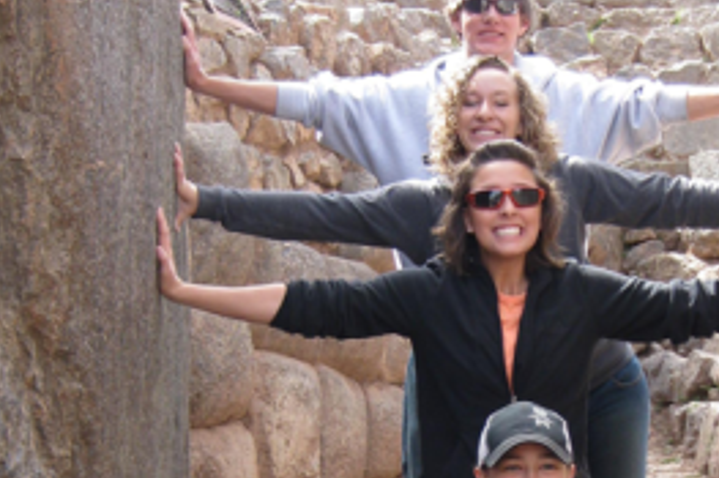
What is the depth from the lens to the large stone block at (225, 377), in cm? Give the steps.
Edge pixels: (212, 315), (210, 427)
True span across the view ≈ 31.2 cm
Span in pixels = √((212 - 210)² + (427 - 315)²) = 112 px
Focal length ≈ 1330 px
Depth = focal length × true span / span in pixels = 1330 × 31.2 / 112 = 370.5 cm
